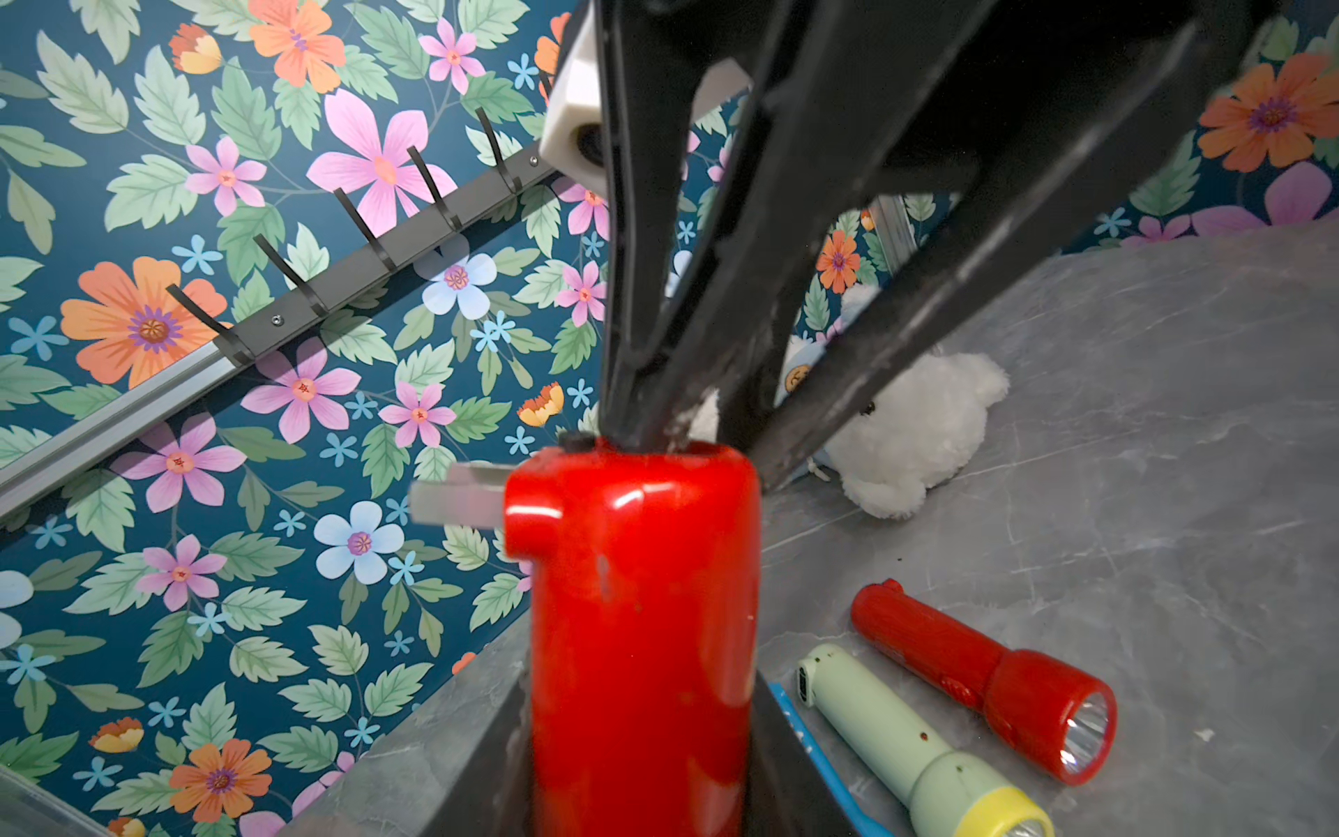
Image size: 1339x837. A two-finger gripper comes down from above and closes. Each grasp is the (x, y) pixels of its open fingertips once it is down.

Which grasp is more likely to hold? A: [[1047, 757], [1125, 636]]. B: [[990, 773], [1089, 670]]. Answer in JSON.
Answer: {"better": "B", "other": "finger_hits_object"}

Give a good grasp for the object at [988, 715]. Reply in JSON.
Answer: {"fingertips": [[913, 731], [1020, 630]]}

